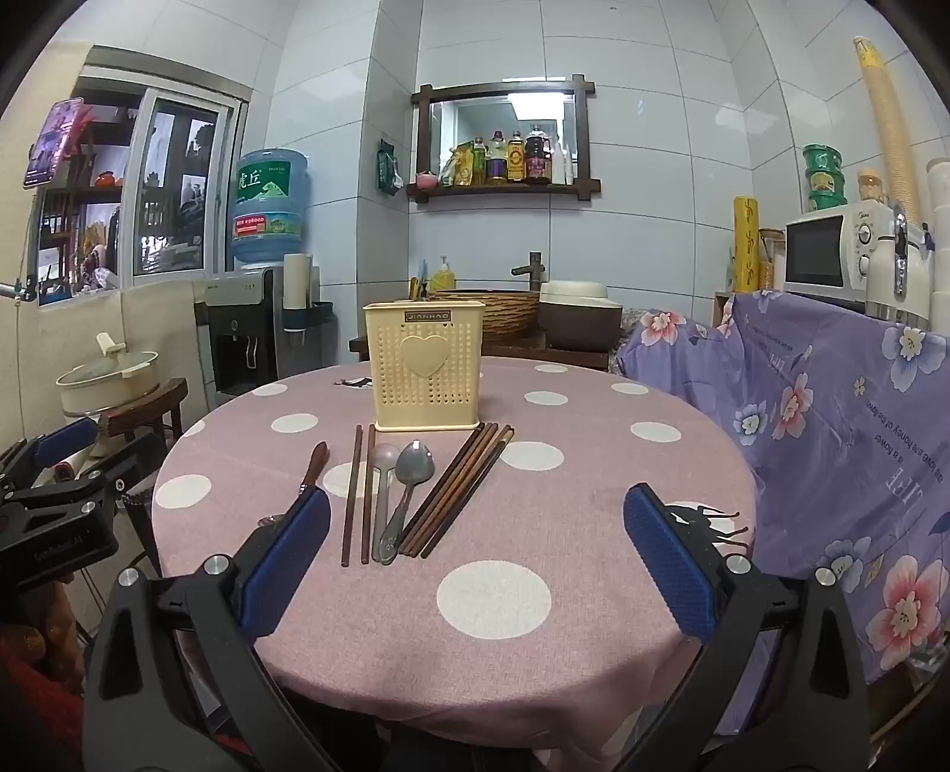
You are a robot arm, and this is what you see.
(1) Is the gripper opening of 200 millimetres too narrow to fit around the cream perforated utensil holder at x=423, y=344?
Solution: no
(2) With respect to the cream perforated utensil holder at x=423, y=344, what is the relative position of the wooden utensil at x=357, y=443 along the camera's left/right, up/down and forward/back axes? [millimetres]
Solution: 77 millimetres to the left, 115 millimetres down and 12 millimetres back
